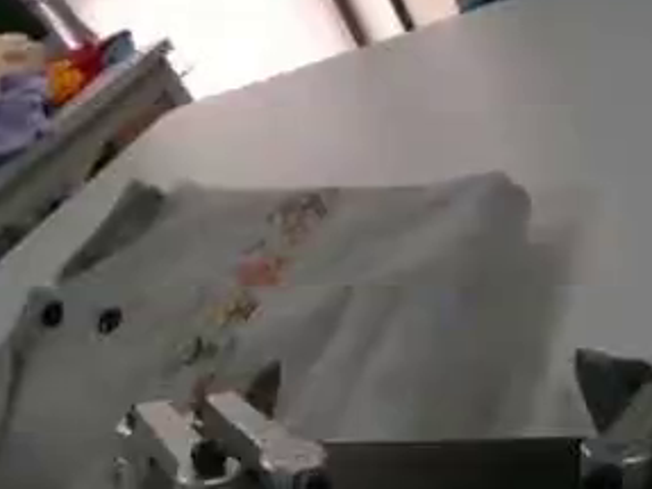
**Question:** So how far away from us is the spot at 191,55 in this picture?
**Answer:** 111.0 in

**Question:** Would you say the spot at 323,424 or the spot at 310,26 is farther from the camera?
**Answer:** the spot at 310,26

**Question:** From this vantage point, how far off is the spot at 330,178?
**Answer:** 17.9 in

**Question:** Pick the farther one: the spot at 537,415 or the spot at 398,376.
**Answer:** the spot at 398,376

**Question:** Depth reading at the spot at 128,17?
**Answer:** 112.1 in

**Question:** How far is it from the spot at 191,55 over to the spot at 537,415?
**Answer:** 108.6 in

